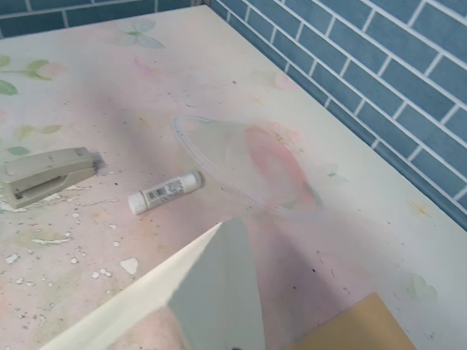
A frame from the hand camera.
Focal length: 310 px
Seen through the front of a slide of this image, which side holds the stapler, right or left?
Left
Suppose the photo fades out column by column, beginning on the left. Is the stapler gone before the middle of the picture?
Yes
